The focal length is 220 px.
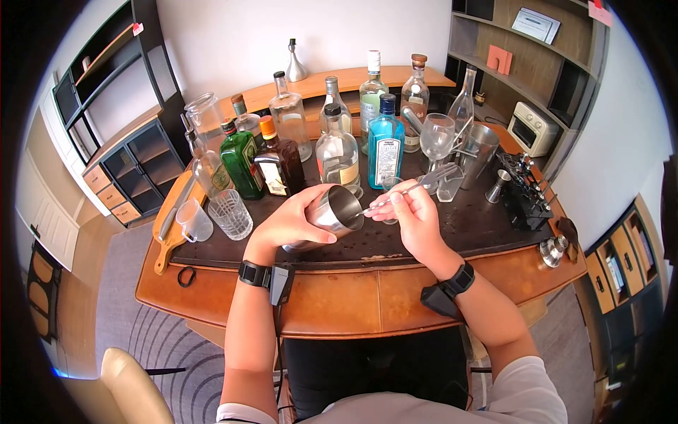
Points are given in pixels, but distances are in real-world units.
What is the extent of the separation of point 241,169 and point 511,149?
0.900m

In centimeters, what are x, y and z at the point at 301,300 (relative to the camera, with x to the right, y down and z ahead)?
(-8.6, 16.8, 37.7)

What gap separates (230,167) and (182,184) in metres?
0.290

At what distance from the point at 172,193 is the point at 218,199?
0.968 feet

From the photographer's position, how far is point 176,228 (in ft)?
1.513

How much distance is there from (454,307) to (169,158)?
3434mm

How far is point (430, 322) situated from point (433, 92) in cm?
150.1

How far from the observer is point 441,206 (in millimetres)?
503

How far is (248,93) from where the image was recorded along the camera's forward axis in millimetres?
997

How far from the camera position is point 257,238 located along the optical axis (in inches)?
12.42

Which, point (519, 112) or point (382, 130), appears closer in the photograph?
point (382, 130)

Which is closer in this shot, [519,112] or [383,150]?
[383,150]

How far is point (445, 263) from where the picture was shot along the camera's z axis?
0.981 ft

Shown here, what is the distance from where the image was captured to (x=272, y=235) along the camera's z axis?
31.5 cm

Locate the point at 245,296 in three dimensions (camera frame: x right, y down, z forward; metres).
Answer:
(-0.163, 0.137, 0.301)

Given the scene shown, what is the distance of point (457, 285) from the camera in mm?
290

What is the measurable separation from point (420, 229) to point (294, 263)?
26.1 cm

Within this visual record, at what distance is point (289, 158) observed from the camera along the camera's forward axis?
0.491 metres

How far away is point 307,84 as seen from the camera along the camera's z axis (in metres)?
1.271

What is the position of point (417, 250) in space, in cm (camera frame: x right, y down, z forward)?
(10.2, 5.7, 30.1)
